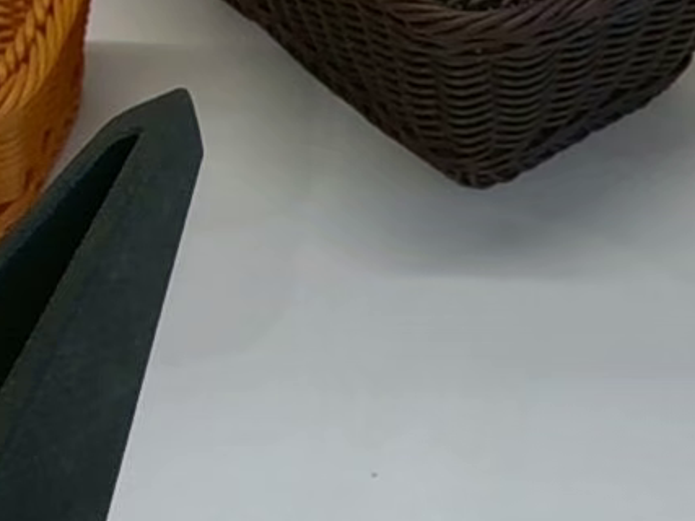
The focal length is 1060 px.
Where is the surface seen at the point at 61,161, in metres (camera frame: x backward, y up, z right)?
(-0.461, 0.043, -0.118)

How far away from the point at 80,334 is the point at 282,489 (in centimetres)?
24.9

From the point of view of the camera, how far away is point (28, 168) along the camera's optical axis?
1.287 feet

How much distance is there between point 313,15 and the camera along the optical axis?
0.44 meters

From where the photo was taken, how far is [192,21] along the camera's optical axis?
529mm

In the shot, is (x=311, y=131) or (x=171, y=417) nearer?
(x=171, y=417)

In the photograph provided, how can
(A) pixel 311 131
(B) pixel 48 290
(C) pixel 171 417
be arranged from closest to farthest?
1. (B) pixel 48 290
2. (C) pixel 171 417
3. (A) pixel 311 131

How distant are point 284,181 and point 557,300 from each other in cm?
12.6

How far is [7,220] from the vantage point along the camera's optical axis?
408mm

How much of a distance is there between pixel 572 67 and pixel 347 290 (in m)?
0.12

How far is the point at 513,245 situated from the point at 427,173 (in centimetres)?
5.5

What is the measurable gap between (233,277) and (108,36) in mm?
187

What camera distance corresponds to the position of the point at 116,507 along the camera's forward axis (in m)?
0.33

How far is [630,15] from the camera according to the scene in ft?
1.21

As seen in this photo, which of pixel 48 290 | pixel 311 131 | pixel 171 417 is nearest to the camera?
pixel 48 290

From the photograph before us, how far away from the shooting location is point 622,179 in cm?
41.4

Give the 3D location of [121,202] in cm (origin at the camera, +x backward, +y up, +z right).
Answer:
(-10.3, 0.6, -2.1)

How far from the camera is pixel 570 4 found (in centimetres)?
34.4

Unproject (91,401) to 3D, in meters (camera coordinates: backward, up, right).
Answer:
(-0.096, -0.012, -0.021)

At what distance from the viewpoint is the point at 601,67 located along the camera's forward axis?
0.39 m
